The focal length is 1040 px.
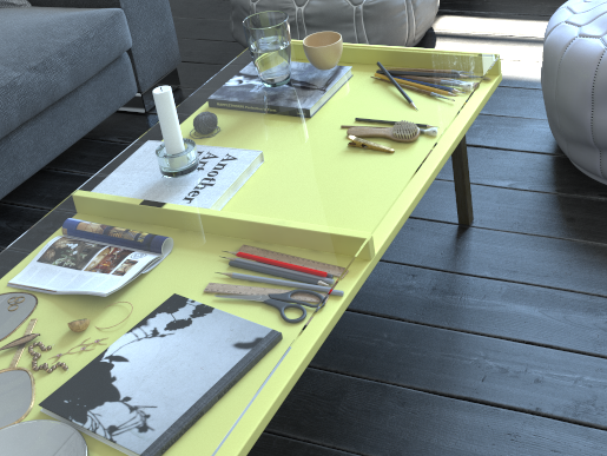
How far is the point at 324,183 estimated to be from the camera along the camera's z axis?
1153 centimetres

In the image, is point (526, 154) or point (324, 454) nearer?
point (324, 454)

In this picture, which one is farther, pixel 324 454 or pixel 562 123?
pixel 562 123

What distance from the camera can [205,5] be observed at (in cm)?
386

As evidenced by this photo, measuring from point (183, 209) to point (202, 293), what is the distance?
5027 millimetres

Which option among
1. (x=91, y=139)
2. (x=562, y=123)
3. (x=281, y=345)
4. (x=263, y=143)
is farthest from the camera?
(x=263, y=143)

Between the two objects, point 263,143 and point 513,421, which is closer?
point 513,421

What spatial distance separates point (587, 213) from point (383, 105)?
923 cm

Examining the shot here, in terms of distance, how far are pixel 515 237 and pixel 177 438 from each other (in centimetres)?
914

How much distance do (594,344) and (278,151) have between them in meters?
9.93

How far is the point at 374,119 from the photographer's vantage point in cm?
1147

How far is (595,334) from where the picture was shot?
6.59ft

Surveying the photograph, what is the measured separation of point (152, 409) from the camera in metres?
11.2

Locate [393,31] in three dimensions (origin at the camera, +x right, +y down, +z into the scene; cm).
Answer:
(27, -59, 306)

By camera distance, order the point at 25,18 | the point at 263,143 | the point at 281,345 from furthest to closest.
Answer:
the point at 263,143, the point at 281,345, the point at 25,18

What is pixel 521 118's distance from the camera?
2.75 m

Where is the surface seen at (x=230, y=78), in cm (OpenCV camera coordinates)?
(-91, -185, 1284)

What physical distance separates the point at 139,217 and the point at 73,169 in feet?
30.1

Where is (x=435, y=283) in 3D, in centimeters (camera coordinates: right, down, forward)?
(28, 12, 222)

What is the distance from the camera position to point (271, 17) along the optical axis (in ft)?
7.22

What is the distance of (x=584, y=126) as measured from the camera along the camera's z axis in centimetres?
231

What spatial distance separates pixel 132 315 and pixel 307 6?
899 centimetres

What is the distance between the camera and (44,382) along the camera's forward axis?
11.5 meters
